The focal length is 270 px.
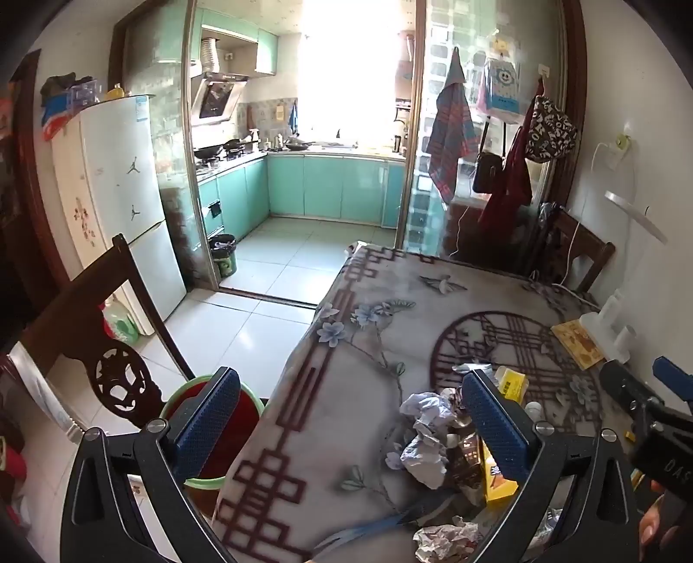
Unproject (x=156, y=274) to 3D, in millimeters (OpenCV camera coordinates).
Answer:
(-1224, -113, 1395)

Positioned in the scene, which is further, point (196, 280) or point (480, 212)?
point (196, 280)

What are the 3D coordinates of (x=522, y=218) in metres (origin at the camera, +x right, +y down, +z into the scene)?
(0.871, -0.366, 1.086)

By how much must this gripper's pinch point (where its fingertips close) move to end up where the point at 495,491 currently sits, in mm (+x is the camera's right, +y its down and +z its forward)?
(174, 198, 80)

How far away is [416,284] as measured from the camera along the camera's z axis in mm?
668

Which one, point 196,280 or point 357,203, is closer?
point 196,280

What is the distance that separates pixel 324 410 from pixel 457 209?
1.123m

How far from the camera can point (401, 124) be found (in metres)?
2.467

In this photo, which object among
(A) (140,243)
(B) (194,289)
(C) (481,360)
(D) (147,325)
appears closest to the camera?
(C) (481,360)

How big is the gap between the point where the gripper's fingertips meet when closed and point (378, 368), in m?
0.345

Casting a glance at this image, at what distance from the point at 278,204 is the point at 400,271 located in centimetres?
251.9

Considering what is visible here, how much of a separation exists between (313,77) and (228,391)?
3.399 meters

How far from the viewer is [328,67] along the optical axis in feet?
7.333

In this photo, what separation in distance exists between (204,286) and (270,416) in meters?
1.778

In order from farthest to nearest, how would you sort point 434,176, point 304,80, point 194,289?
point 304,80, point 194,289, point 434,176

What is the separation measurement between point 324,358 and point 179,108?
1.638 m

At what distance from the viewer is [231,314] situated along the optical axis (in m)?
1.637

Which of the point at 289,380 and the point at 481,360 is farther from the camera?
the point at 481,360

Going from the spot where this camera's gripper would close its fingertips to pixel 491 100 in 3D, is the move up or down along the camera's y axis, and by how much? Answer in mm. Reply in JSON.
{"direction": "up", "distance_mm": 782}

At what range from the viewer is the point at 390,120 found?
8.144ft

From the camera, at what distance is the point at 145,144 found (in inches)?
40.28

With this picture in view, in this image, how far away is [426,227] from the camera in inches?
49.93

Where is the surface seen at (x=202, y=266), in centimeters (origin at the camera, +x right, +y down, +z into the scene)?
(-105.6, -18.6, 174.7)

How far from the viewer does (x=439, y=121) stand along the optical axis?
89.0cm

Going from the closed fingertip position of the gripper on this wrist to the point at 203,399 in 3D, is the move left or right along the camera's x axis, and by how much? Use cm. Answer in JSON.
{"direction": "left", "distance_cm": 5.2}

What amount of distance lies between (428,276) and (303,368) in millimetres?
425

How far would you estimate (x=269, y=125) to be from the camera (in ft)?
9.052
